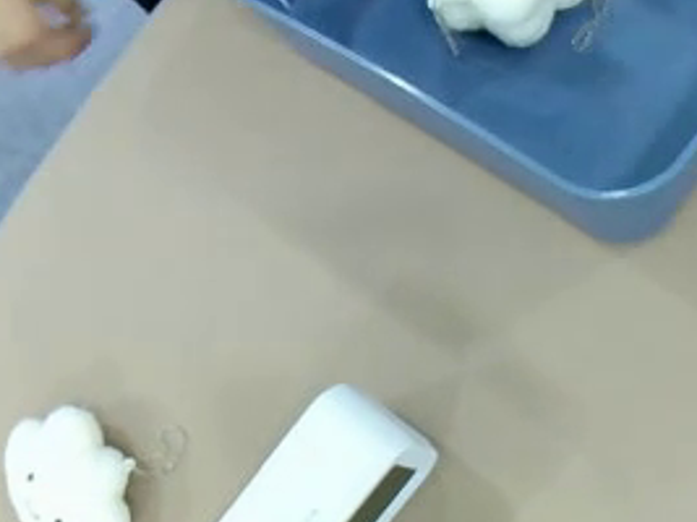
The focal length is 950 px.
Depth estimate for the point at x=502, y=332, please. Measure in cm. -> 47.7 centimeters
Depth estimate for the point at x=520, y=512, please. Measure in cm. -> 45.0 centimeters
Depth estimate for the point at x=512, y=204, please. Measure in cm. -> 49.4 centimeters
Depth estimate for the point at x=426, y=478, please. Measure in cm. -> 47.1 centimeters
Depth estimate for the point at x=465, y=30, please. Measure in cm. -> 49.0 centimeters
